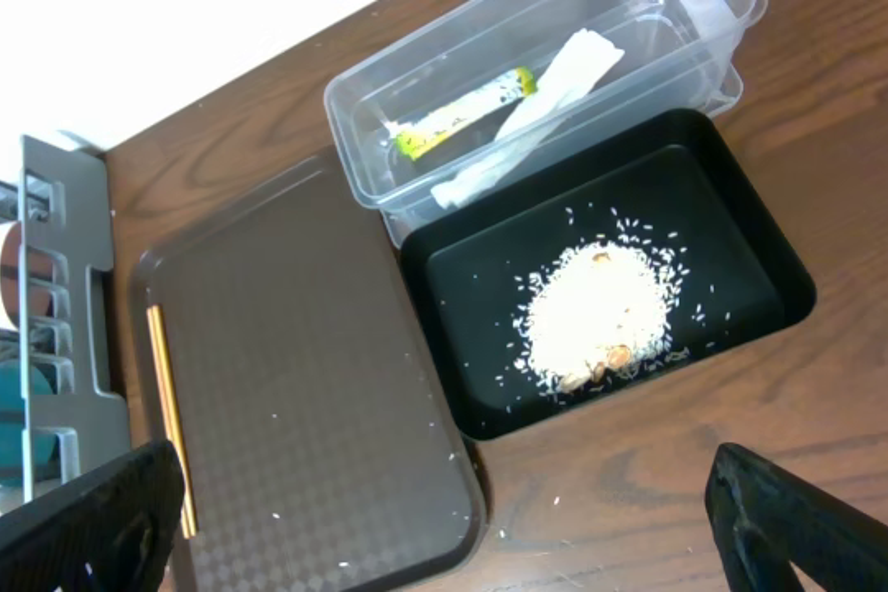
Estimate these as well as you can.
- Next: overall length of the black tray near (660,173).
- Roughly 28.0 centimeters.
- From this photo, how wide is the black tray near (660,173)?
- Probably around 19.0 centimeters.
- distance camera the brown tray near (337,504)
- Maybe 46.2 centimeters.
